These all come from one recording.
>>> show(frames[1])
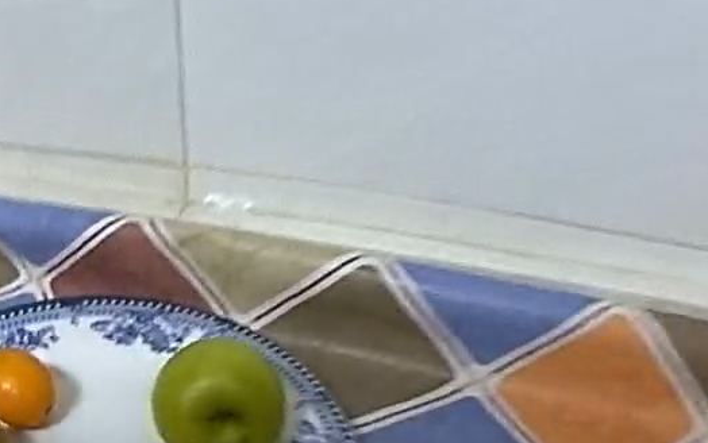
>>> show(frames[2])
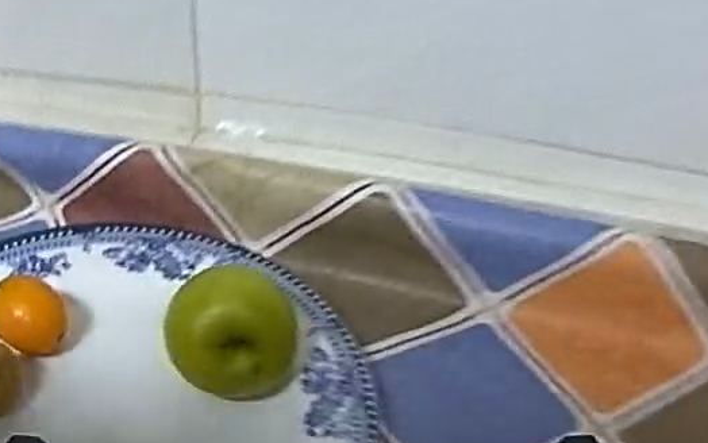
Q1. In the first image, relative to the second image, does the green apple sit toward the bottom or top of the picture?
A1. bottom

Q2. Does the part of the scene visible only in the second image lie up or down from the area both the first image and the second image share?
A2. down

